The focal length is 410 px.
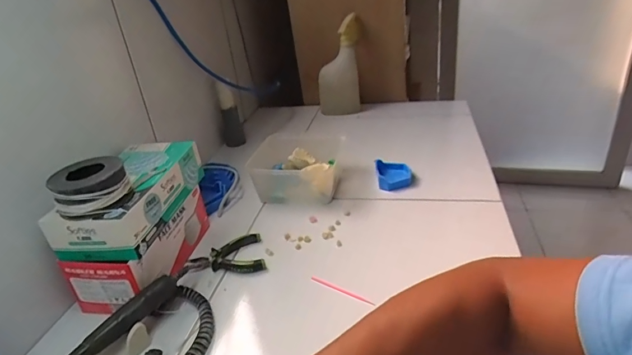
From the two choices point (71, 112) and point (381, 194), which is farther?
point (381, 194)

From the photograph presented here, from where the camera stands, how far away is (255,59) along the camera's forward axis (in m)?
1.06

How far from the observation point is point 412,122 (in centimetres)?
104.2

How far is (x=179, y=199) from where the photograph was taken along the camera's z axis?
58.2 cm

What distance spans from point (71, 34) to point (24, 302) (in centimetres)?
37.7

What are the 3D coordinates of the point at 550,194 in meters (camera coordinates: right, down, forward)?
(1.046, 0.074, 1.836)

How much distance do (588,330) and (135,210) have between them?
448 mm

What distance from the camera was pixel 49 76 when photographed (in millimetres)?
569

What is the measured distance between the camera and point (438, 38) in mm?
1476

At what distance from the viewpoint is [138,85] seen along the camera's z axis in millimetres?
659

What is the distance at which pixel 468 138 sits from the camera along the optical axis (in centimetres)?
107.2

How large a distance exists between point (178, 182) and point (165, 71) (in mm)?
288

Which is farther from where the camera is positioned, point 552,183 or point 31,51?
point 552,183

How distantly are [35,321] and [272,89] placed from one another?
2.448ft

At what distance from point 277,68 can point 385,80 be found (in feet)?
0.93

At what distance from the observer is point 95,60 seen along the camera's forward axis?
59.2cm

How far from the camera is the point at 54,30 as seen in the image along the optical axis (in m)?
0.55

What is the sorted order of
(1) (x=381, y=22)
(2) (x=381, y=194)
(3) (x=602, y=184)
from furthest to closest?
(3) (x=602, y=184)
(1) (x=381, y=22)
(2) (x=381, y=194)

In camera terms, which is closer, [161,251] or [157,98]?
[161,251]

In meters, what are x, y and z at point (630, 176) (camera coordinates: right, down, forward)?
(1.358, -0.004, 1.781)

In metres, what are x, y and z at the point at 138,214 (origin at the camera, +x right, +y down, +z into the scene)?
(-0.208, 0.044, 0.483)

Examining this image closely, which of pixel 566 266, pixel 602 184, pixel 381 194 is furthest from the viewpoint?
pixel 602 184

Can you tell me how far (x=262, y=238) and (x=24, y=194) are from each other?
0.34 m
